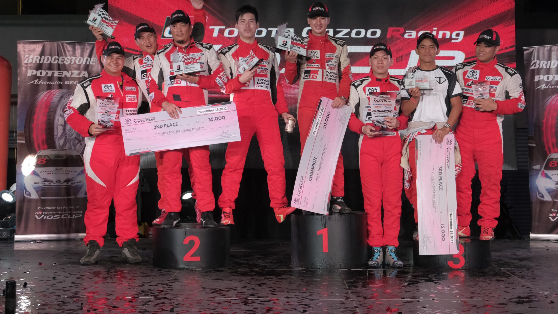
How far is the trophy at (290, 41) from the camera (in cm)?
625.0
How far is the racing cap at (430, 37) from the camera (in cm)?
648.0
